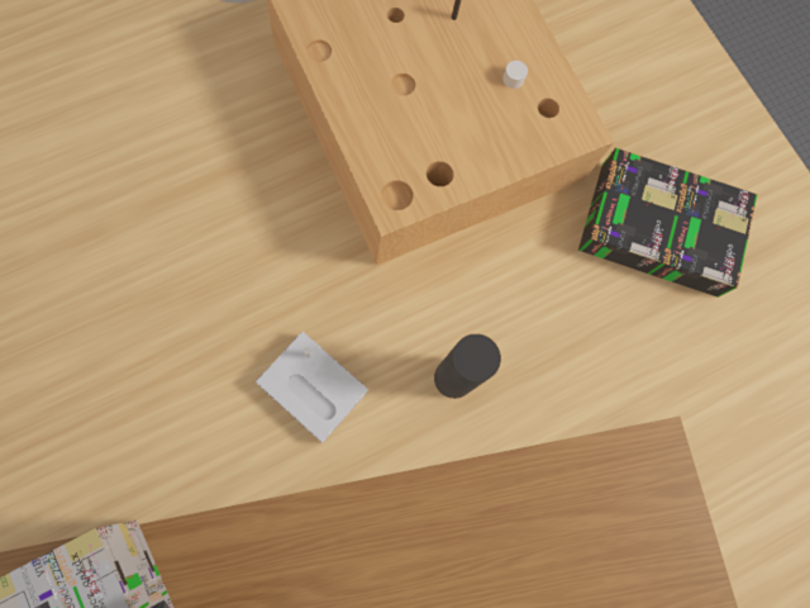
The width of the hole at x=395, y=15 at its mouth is 1.3 centimetres.
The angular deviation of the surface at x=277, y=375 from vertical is 90 deg.
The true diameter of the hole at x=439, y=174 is 1.9 centimetres.
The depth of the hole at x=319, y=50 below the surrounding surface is 0.4 centimetres.
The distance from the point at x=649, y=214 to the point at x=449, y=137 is 15.7 centimetres.
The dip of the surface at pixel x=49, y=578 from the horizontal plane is 0 deg.
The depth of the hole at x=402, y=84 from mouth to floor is 0.5 centimetres.
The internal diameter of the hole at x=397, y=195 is 2.1 centimetres.
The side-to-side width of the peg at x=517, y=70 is 1.5 centimetres.
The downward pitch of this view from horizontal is 75 deg.
